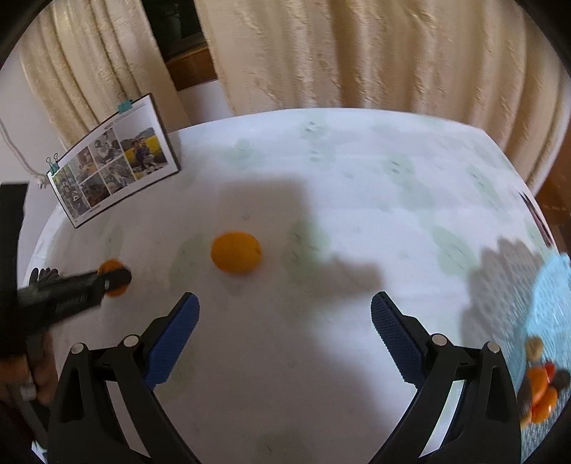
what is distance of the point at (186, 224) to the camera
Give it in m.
~0.24 meters.
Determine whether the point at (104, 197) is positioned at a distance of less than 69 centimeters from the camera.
Yes.
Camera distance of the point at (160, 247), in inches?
~9 inches.
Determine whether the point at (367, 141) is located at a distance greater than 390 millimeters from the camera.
No.
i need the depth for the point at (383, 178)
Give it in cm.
~23 centimeters.
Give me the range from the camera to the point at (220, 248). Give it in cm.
~18 centimeters.
